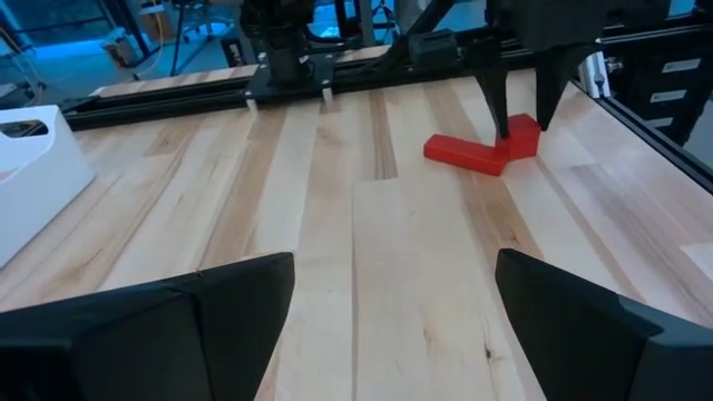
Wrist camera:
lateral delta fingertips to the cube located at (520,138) right 0.134 m
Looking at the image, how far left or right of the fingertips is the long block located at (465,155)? right 0.085 m
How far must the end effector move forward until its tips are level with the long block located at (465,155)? about 0.231 m
